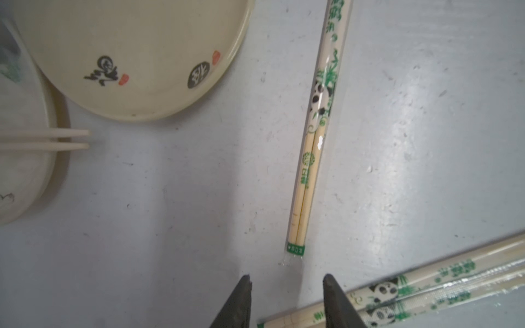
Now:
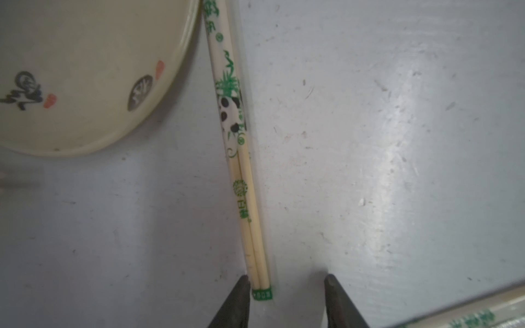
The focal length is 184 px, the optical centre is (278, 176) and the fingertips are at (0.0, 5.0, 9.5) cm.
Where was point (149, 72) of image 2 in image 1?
[207, 59]
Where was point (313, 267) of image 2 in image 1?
[327, 223]
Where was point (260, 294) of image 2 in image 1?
[294, 249]
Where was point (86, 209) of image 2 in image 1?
[141, 170]
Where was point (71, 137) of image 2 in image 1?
[142, 108]
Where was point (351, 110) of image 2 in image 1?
[363, 94]
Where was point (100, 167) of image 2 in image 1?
[157, 135]
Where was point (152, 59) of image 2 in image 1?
[209, 49]
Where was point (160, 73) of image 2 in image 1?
[216, 60]
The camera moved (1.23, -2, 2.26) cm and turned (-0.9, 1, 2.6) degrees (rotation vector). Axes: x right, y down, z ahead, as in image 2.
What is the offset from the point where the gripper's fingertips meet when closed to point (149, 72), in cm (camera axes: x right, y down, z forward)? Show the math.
Match in image 1: (207, 59)
Lens distortion: small
Corrected for the turn = (207, 59) rotated by (0.9, -1, -2.6) degrees = (197, 58)
Parallax in x = 197 - 149 = 48 px
Pixels from centre = 197 - 278 = -81 px
Depth = (focal length * move right - pixels from centre * move ahead) / parallax = (184 * 1.23 - (-81) * 2.26) / 48 = (226.32 - (-183.06)) / 48 = 409.38 / 48 = 8.5 cm
Right of the camera ~ -6.0 cm
Down from the camera ~ -4.5 cm
From the fingertips = (right, down, depth) - fingertips = (-6.0, -4.5, 8.5) - (0.0, 5.0, 9.5) = (-6.0, -9.5, -1.0) cm
If I closed now, would that point be between the fingertips? no
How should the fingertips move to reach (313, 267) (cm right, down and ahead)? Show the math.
Match in image 1: (327, 223)
Lens distortion: small
Corrected for the turn = (327, 223) rotated by (0.9, -1, -2.6) degrees = (325, 218)
Parallax in y = 218 - 267 = -49 px
Pixels from centre = 218 - 176 = 42 px
Depth = (focal length * move down - pixels from centre * move ahead) / parallax = (184 * (-2) - 42 * 2.26) / (-49) = (-368 - 94.92) / (-49) = -462.92 / (-49) = 9.4 cm
Right of the camera ~ 1.8 cm
Down from the camera ~ 4.3 cm
From the fingertips = (right, down, depth) - fingertips = (1.8, 4.3, 9.4) - (0.0, 5.0, 9.5) = (1.8, -0.7, -0.1) cm
If I closed now, would that point be between the fingertips? yes
